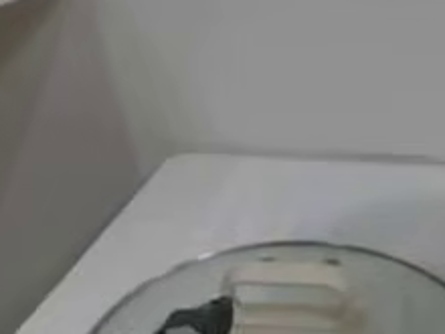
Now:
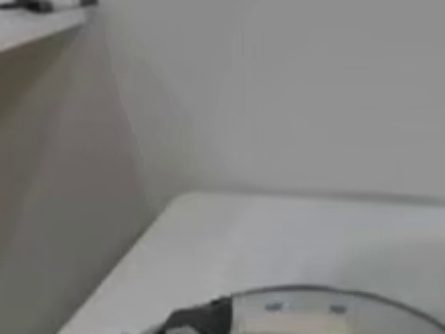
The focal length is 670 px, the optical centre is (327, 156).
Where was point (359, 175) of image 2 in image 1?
[350, 134]
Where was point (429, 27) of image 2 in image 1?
out of view
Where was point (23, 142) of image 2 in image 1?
[11, 107]
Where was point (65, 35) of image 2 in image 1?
out of view
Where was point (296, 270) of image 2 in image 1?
[289, 227]
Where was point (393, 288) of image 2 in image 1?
[386, 243]
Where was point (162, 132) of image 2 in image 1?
[152, 94]
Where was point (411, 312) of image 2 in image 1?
[405, 265]
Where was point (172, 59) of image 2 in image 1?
[161, 20]
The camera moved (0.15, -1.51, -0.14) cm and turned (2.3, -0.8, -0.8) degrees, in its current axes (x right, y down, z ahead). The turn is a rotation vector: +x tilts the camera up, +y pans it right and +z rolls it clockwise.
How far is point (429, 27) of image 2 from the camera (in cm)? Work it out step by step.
Same point in image 1: out of view, so can't triangulate
Depth by eye ≈ 69.8 cm
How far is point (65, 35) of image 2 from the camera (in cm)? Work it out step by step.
Same point in image 1: out of view, so can't triangulate
Depth by eye ≈ 77.0 cm
